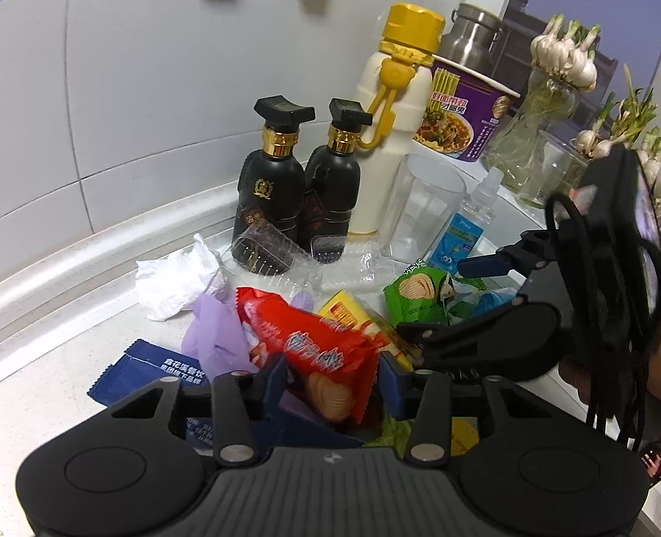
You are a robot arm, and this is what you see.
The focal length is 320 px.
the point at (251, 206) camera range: 23.8 cm
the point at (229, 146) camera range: 23.8 cm
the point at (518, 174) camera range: 28.7 cm
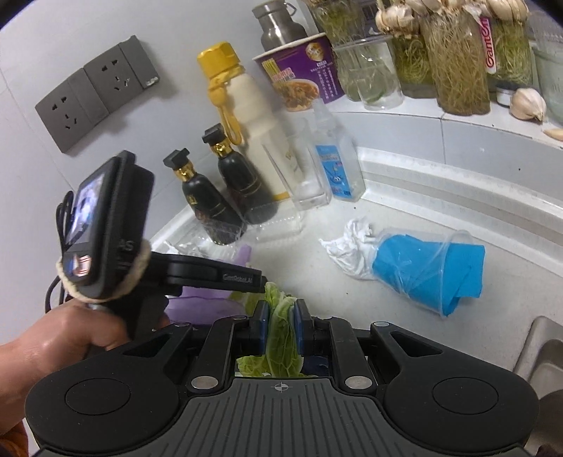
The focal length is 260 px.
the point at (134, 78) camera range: 25.3 cm
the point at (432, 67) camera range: 17.7 cm
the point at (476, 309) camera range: 17.1 cm
